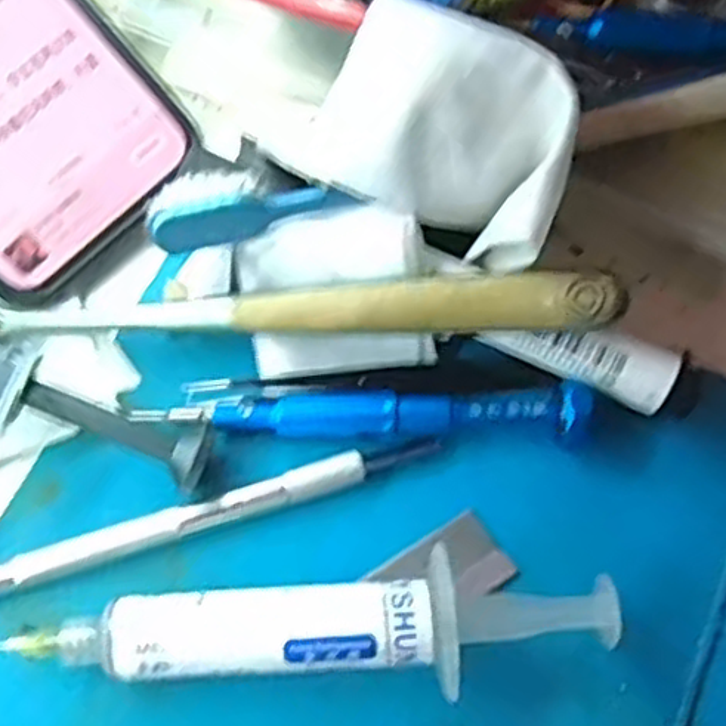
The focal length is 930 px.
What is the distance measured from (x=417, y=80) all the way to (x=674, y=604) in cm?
13.9

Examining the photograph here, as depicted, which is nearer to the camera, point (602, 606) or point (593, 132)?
point (602, 606)

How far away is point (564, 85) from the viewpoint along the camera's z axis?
0.725 feet

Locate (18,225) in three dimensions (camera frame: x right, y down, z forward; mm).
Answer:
(-91, -36, 242)

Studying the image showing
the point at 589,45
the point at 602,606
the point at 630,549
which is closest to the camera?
the point at 602,606

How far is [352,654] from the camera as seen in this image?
201 millimetres

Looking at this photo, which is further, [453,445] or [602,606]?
[453,445]

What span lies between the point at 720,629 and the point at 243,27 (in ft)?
0.65

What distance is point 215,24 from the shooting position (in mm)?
262

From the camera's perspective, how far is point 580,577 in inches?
9.02

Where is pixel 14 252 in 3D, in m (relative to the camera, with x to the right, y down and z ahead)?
(-0.092, -0.029, 0.242)

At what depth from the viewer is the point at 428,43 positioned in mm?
224

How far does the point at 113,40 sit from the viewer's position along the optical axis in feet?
0.83

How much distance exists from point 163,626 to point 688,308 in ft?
0.53

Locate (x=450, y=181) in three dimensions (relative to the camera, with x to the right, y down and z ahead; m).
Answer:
(0.021, -0.045, 0.234)

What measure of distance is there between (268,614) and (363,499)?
0.129 feet

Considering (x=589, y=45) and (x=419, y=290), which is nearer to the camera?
(x=419, y=290)

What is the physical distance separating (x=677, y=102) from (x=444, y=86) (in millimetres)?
62

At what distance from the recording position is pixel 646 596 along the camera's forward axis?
228mm

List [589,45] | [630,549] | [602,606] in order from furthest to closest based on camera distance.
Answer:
[589,45] → [630,549] → [602,606]

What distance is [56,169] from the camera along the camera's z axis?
245 mm

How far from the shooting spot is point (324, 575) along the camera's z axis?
222mm

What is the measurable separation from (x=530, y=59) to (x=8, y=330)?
0.14 metres
